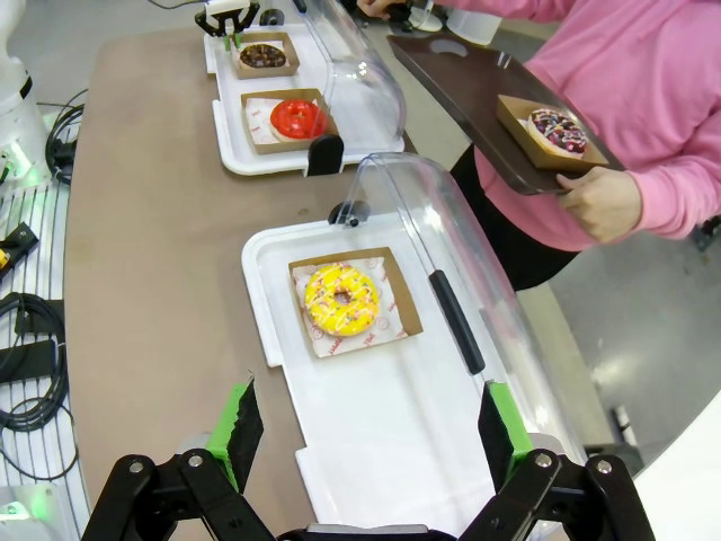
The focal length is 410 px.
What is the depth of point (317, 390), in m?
0.466
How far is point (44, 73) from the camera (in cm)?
156.6
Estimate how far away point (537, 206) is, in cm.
63.5
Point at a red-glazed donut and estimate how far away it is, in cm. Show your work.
Position in the image: (299, 118)
Edges: (270, 119), (326, 119)
Span in the image = 326 - 270 = 56 px
True span ≈ 9.2 cm
Distance from the camera = focal length × true span / span in the image = 410 × 9.2 / 56 = 67.4 cm
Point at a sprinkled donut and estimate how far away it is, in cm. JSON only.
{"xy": [552, 129], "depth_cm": 45.4}
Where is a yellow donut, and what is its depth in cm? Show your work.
Position in the image: (341, 295)
Edges: (305, 299), (377, 299)
Span in the image = 377 - 305 = 72 px
True span ≈ 9.0 cm
Distance from the camera = focal length × true span / span in the image = 410 × 9.0 / 72 = 51.2 cm
